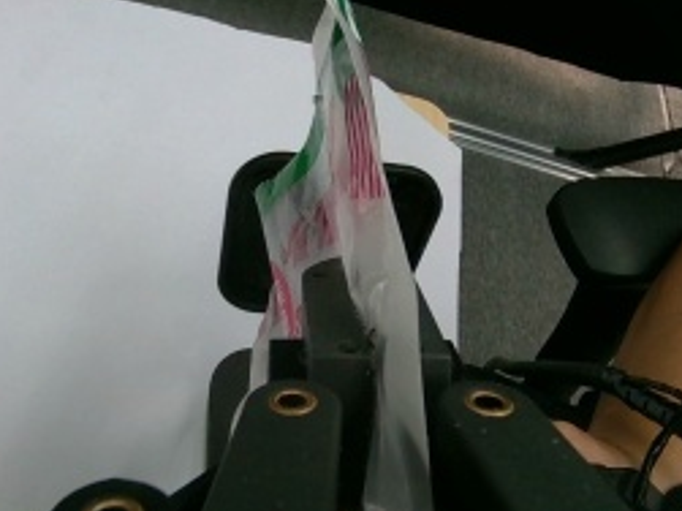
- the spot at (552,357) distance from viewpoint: 59.0 centimeters
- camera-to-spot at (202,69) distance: 42.8 centimeters
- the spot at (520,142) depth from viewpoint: 151.0 centimeters
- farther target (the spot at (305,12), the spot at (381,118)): the spot at (305,12)
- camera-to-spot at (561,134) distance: 157.7 centimeters
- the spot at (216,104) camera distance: 41.3 centimeters
